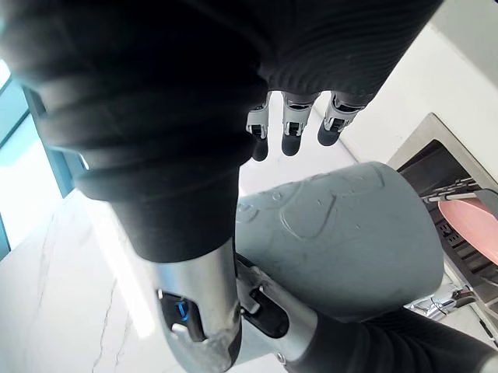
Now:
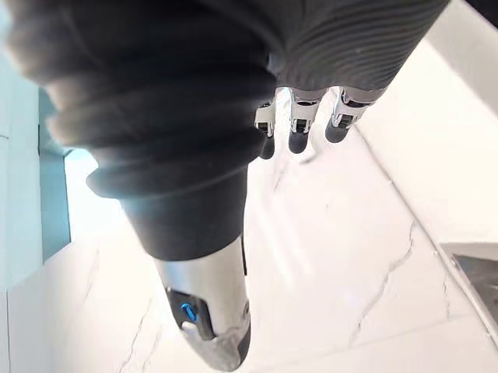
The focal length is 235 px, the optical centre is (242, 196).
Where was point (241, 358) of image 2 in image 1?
on the gripper
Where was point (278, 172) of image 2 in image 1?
hidden
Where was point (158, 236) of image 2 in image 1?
on the gripper
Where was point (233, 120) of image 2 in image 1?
on the gripper
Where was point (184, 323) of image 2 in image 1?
on the gripper
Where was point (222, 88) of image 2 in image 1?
on the gripper
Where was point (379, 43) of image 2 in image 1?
on the gripper
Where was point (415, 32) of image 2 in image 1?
on the gripper
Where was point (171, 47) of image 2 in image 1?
on the gripper
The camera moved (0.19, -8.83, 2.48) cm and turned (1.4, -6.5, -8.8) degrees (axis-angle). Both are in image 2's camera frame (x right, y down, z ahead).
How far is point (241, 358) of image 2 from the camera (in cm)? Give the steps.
Same point in image 1: it moves with the camera, so can't triangulate
Estimated depth: about 8.7 cm
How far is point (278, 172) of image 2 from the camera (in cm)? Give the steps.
Same point in image 1: hidden, so can't triangulate
Estimated depth: about 75.2 cm
